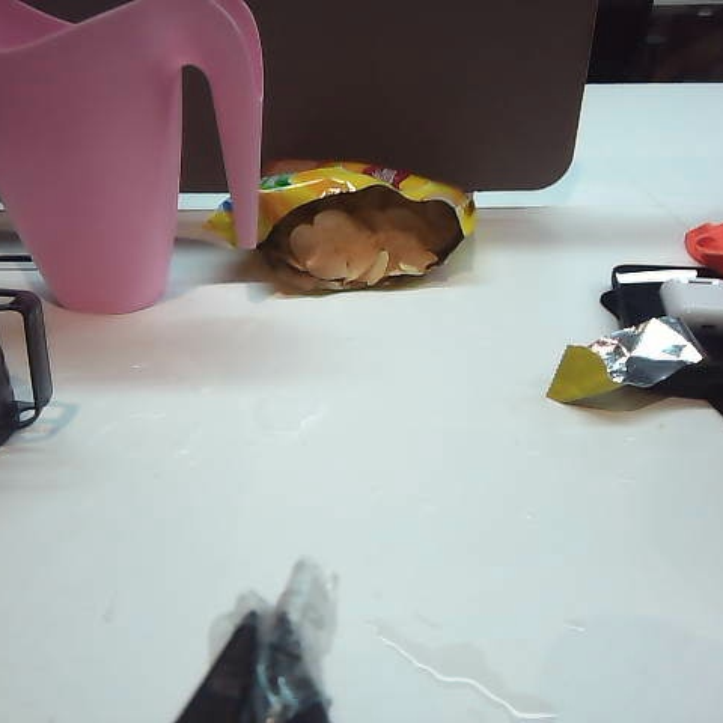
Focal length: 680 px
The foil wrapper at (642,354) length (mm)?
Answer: That's around 88 millimetres.
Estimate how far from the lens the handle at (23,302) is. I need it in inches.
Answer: Roughly 13.9 inches from the viewpoint.
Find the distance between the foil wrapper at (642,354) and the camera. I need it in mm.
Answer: The foil wrapper at (642,354) sits about 395 millimetres away.
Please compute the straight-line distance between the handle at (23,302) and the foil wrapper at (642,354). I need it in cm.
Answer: It's about 34.1 centimetres.
